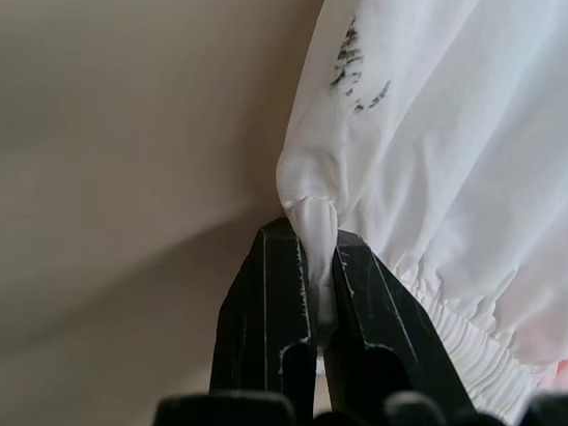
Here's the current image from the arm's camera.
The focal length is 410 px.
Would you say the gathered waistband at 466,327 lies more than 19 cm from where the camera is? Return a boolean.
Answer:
False
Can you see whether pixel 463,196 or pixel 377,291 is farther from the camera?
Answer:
Pixel 463,196 is the more distant one.
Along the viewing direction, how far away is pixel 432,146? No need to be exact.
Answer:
I'd estimate 9 cm.
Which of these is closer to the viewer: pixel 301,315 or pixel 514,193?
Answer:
pixel 301,315
